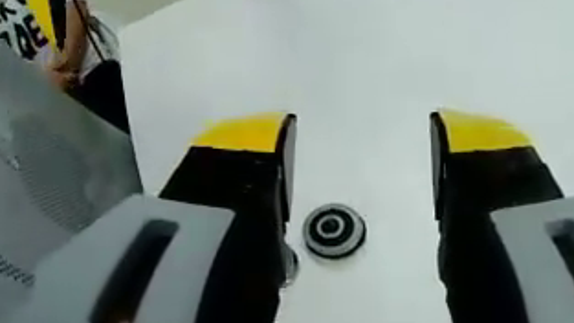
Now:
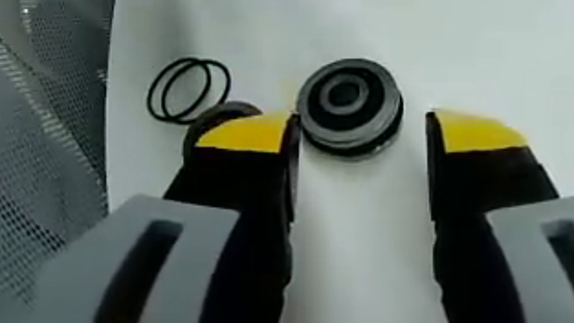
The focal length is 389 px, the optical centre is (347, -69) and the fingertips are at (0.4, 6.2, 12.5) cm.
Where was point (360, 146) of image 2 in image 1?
[342, 253]
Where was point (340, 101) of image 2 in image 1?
[328, 230]
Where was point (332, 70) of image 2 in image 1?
[322, 211]
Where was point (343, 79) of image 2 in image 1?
[329, 217]
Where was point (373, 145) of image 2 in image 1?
[350, 251]
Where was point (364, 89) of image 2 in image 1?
[341, 222]
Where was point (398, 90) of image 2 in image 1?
[363, 221]
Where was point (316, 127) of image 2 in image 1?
[312, 241]
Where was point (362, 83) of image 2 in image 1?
[340, 219]
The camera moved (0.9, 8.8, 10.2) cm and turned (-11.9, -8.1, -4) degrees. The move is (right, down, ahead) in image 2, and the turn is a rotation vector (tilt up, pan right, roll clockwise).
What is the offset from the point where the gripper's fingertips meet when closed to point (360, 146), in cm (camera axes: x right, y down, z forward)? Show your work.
Match in image 1: (342, 253)
Lens distortion: too large to triangulate
Depth by eye ≈ 12.9 cm
Right of the camera ≈ 0.5 cm
Down from the camera ≈ 8.0 cm
Offset = (right, down, depth) - fingertips = (0.5, 8.0, 12.9) - (0.4, 6.2, 12.5) = (0.1, 1.8, 0.4) cm
Is that point where the fingertips would close? no
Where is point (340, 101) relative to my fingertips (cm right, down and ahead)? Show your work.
Match in image 1: (328, 230)
Lens distortion: too large to triangulate
Depth by eye ≈ 14.2 cm
Right of the camera ≈ -0.3 cm
Down from the camera ≈ 6.7 cm
Offset = (right, down, depth) - fingertips = (-0.3, 6.7, 14.2) - (0.4, 6.2, 12.5) = (-0.7, 0.5, 1.7) cm
Is that point where the fingertips would close? no
